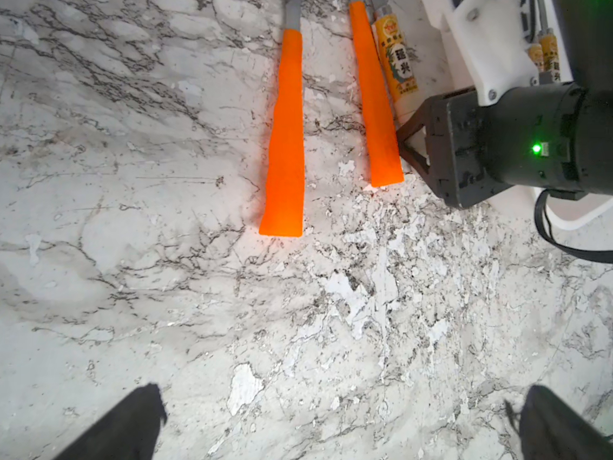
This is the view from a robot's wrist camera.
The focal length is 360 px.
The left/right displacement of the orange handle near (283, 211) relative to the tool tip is 3.4 centimeters to the left.
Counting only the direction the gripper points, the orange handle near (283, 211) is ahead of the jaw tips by 15.8 centimeters.
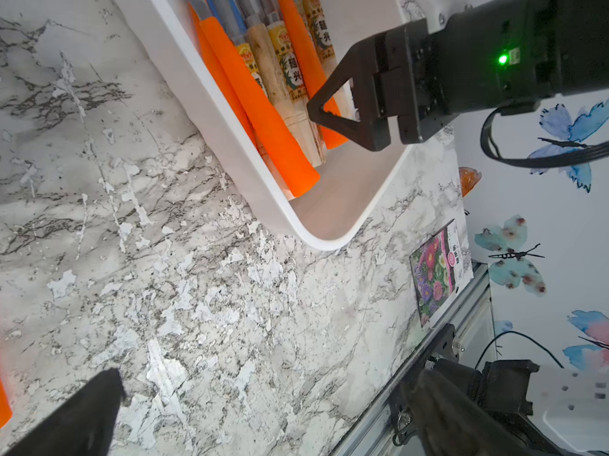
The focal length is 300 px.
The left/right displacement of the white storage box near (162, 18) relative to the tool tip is 5.2 centimeters to the left.
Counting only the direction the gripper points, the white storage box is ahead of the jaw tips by 12.1 centimeters.
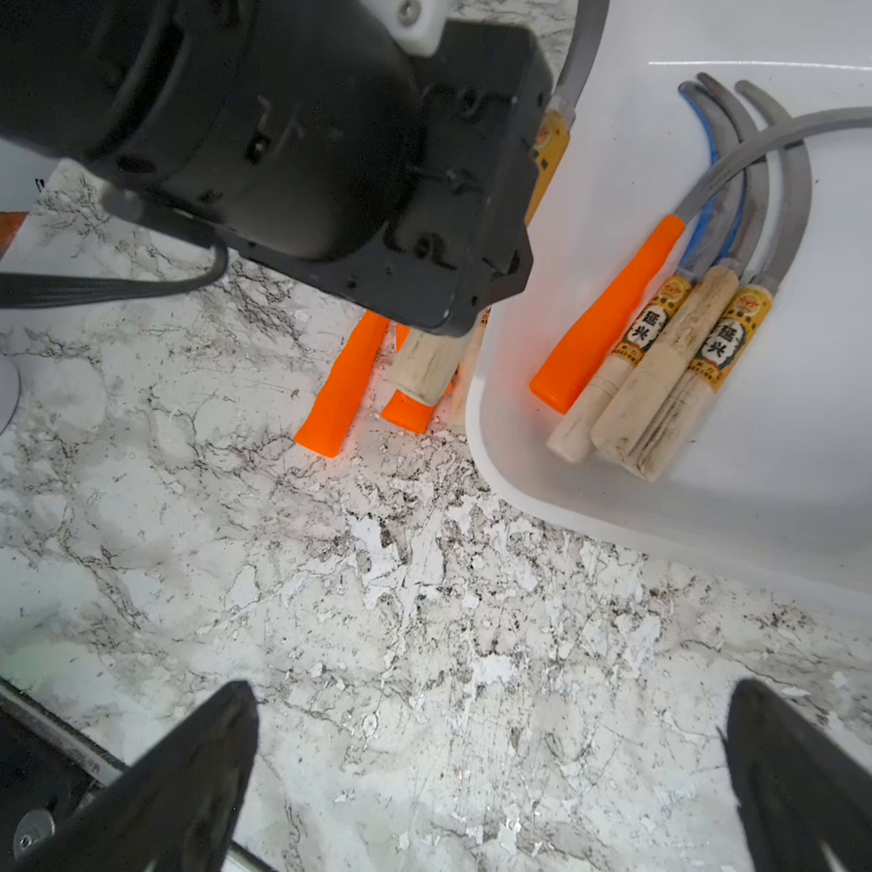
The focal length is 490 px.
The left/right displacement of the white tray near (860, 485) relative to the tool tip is 20.9 centimeters to the right.
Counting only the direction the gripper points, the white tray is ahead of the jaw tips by 16.8 centimeters.
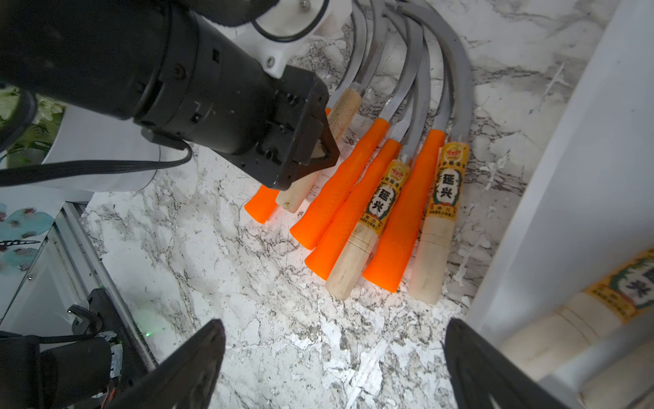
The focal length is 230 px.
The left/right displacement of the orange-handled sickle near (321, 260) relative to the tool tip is 0.8 centimeters to the left.
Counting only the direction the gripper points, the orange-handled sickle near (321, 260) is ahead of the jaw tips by 11.1 centimeters.
